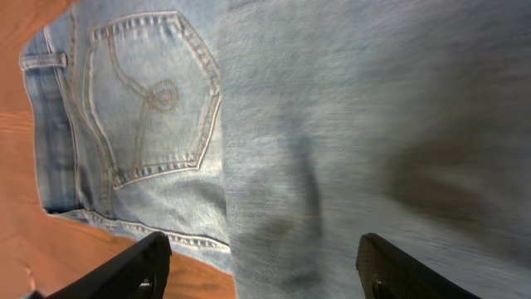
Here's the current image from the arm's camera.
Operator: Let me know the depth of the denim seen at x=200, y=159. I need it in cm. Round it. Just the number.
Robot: 20
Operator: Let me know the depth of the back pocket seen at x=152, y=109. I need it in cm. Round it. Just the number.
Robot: 22
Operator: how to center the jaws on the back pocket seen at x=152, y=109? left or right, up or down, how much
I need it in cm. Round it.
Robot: left: 9; up: 1
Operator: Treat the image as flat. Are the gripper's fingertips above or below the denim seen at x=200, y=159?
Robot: below
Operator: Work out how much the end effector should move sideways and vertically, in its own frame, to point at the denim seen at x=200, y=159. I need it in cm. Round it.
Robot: left: 5; down: 2
